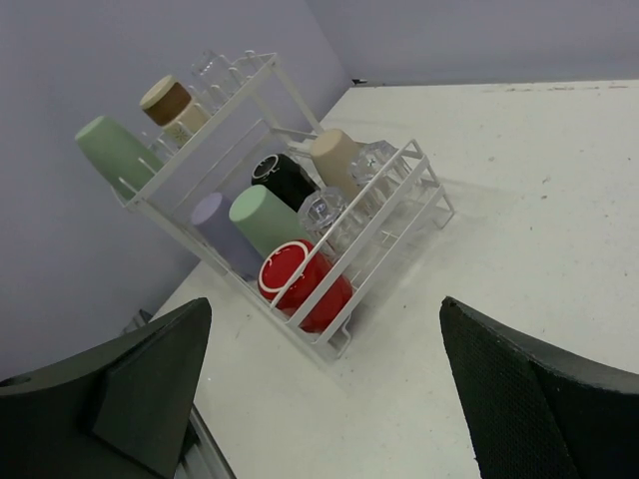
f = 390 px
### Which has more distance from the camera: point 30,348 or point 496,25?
point 30,348

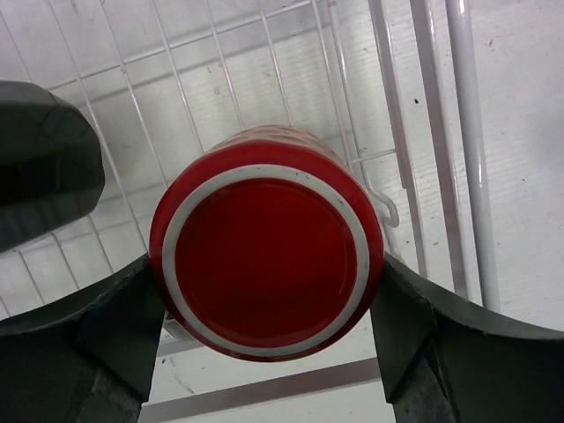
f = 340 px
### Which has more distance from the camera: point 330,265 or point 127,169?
point 127,169

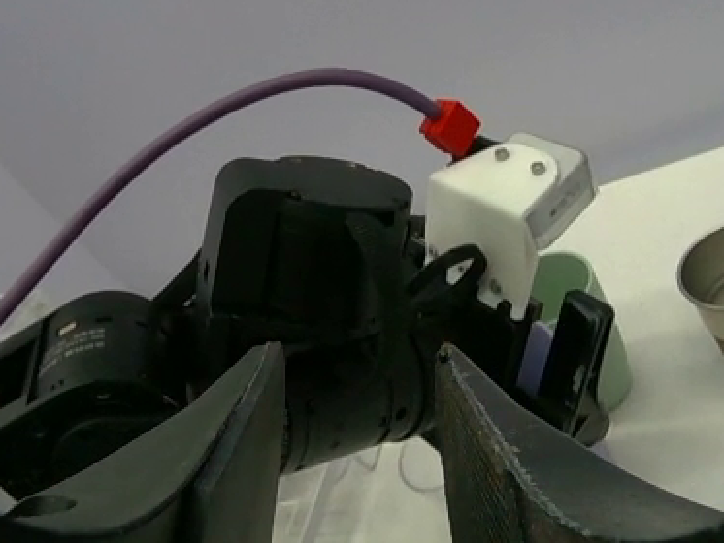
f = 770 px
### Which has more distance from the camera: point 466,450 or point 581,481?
point 466,450

